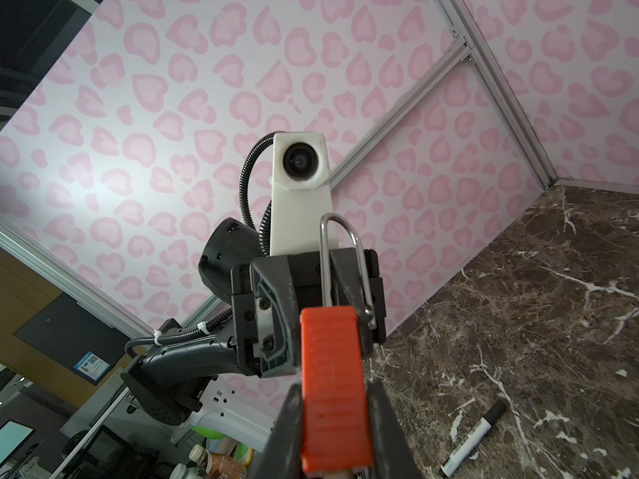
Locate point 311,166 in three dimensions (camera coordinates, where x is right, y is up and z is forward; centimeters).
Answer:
(-0.5, 4.5, 18.2)

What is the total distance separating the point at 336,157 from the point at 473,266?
0.428 metres

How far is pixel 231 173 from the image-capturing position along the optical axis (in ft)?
2.212

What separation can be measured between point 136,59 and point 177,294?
50.5cm

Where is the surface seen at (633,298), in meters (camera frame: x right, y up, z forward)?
(0.474, -0.083, 0.389)

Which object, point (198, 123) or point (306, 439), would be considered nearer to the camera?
point (306, 439)

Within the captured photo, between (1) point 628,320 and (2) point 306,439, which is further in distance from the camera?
(1) point 628,320

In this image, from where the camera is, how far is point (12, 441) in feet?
7.826

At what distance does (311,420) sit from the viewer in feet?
0.266

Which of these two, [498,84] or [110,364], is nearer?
[498,84]

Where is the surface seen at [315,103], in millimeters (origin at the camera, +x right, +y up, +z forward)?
(-8, 296, 646)

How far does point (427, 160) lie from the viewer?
2.278 ft

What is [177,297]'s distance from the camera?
0.738 m

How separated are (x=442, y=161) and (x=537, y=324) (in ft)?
1.338

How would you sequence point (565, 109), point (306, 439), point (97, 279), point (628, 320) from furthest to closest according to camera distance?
1. point (97, 279)
2. point (565, 109)
3. point (628, 320)
4. point (306, 439)

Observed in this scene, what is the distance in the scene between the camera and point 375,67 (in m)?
0.632

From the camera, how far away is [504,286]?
570 millimetres

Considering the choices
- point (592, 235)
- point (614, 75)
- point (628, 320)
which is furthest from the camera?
point (592, 235)

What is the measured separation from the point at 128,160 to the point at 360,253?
0.687 metres

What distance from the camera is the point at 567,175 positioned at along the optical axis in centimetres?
65.4

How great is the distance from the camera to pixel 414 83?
0.644 metres

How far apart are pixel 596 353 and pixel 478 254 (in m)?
0.334

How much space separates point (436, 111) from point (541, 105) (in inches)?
8.62
